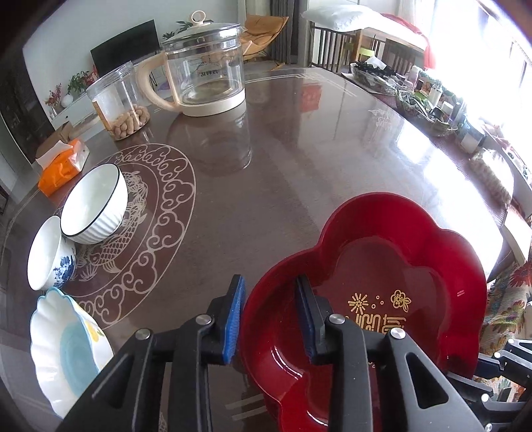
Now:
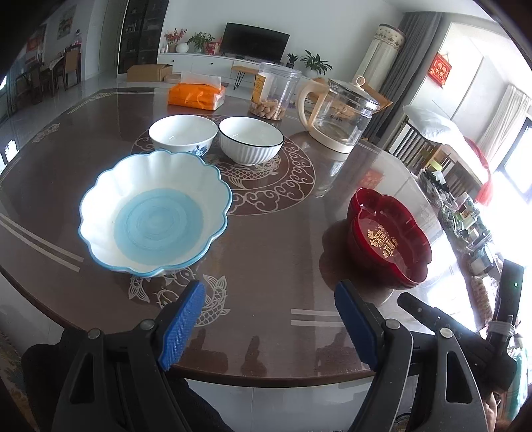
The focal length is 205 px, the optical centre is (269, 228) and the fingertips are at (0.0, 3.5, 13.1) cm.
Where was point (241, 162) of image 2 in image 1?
[106, 235]
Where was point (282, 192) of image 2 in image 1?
[156, 244]
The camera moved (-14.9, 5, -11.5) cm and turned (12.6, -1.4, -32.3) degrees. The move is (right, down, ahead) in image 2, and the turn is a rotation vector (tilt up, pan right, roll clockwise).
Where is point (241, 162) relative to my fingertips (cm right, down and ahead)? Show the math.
Match in image 1: (106, 235)
Lens distortion: too large to triangulate
Depth by eye ≈ 31.9 cm
Right of the camera ≈ -4.4 cm
Down from the camera ≈ -10.7 cm
Offset = (right, down, depth) - fingertips = (-4.4, -10.7, 31.9) - (0.0, 3.5, 13.1) = (-4.4, -14.2, 18.8) cm
Is that point where the fingertips would close? no
